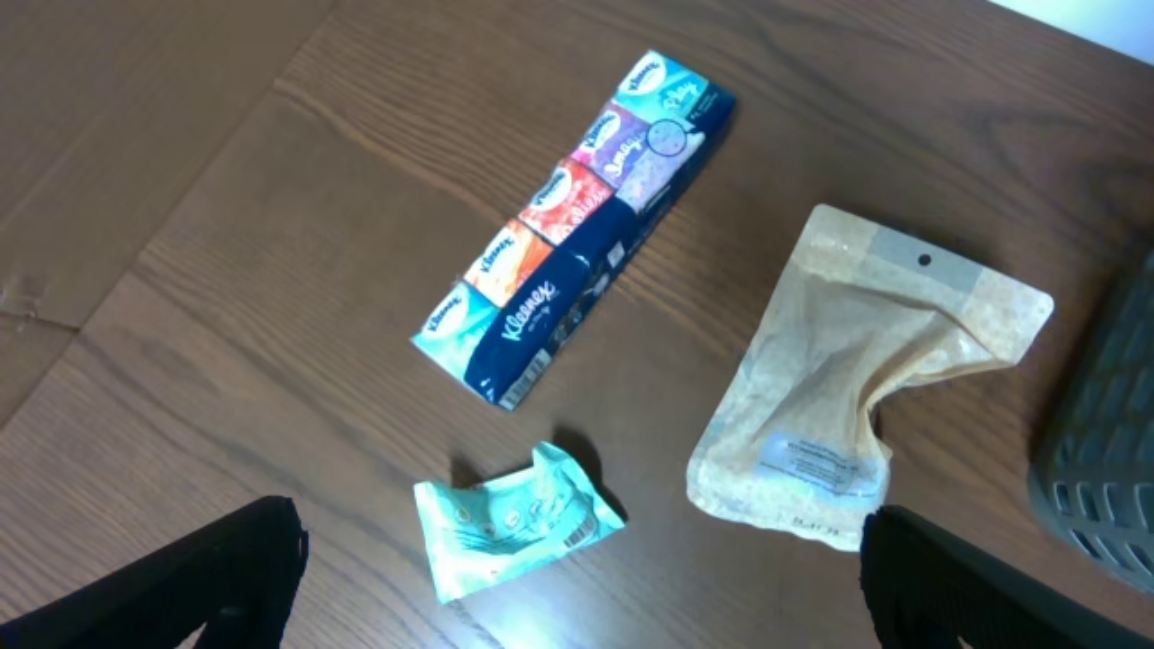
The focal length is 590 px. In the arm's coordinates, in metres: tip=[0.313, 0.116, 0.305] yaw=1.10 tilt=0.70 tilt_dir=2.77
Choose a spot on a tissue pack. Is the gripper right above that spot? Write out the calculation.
Tissue pack: at (577, 228)
Going straight down, the gripper lands at: (617, 486)
Gap right in the picture ≈ -0.024 m
Gap up in the picture ≈ 0.163 m
Picture right, in the arm's axes = (cos(yaw), sin(yaw)) = (cos(1.10), sin(1.10)) = (0.454, 0.891)
Picture up, in the arm's axes = (-sin(yaw), cos(yaw)) = (-0.891, 0.454)
Move = gap right × picture right + gap up × picture up = -0.024 × (0.454, 0.891) + 0.163 × (-0.891, 0.454) = (-0.156, 0.053) m
Target = tip + move = (0.313, 0.116) + (-0.156, 0.053) = (0.157, 0.169) m
Distance to move = √((-0.156)² + 0.053²) = 0.165 m
Lined up (within 0.02 m)? 0.165 ≥ 0.02, so no
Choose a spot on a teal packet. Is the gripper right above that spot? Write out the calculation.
Teal packet: at (518, 516)
Going straight down, the gripper lands at: (617, 486)
Gap right in the picture ≈ -0.063 m
Gap up in the picture ≈ -0.019 m
Picture right, in the arm's axes = (cos(yaw), sin(yaw)) = (cos(1.10), sin(1.10)) = (0.454, 0.891)
Picture up, in the arm's axes = (-sin(yaw), cos(yaw)) = (-0.891, 0.454)
Move = gap right × picture right + gap up × picture up = -0.063 × (0.454, 0.891) + (-0.019) × (-0.891, 0.454) = (-0.012, -0.065) m
Target = tip + move = (0.313, 0.116) + (-0.012, -0.065) = (0.301, 0.051) m
Distance to move = √((-0.012)² + (-0.065)²) = 0.066 m
Lined up (within 0.02 m)? 0.066 ≥ 0.02, so no
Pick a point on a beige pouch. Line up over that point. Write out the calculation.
Beige pouch: at (866, 390)
Going straight down, the gripper lands at: (617, 486)
Gap right in the picture ≈ 0.150 m
Gap up in the picture ≈ 0.057 m
Picture right, in the arm's axes = (cos(yaw), sin(yaw)) = (cos(1.10), sin(1.10)) = (0.454, 0.891)
Picture up, in the arm's axes = (-sin(yaw), cos(yaw)) = (-0.891, 0.454)
Move = gap right × picture right + gap up × picture up = 0.150 × (0.454, 0.891) + 0.057 × (-0.891, 0.454) = (0.017, 0.160) m
Target = tip + move = (0.313, 0.116) + (0.017, 0.160) = (0.330, 0.276) m
Distance to move = √(0.017² + 0.160²) = 0.161 m
Already lined up (within 0.02 m)? 0.161 ≥ 0.02, so no
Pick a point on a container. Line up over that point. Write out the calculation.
Container: at (1102, 449)
Going straight down, the gripper lands at: (617, 486)
Gap right in the picture ≈ 0.257 m
Gap up in the picture ≈ 0.022 m
Picture right, in the arm's axes = (cos(yaw), sin(yaw)) = (cos(1.10), sin(1.10)) = (0.454, 0.891)
Picture up, in the arm's axes = (-sin(yaw), cos(yaw)) = (-0.891, 0.454)
Move = gap right × picture right + gap up × picture up = 0.257 × (0.454, 0.891) + 0.022 × (-0.891, 0.454) = (0.097, 0.239) m
Target = tip + move = (0.313, 0.116) + (0.097, 0.239) = (0.410, 0.355) m
Distance to move = √(0.097² + 0.239²) = 0.258 m
Already lined up (within 0.02 m)? 0.258 ≥ 0.02, so no
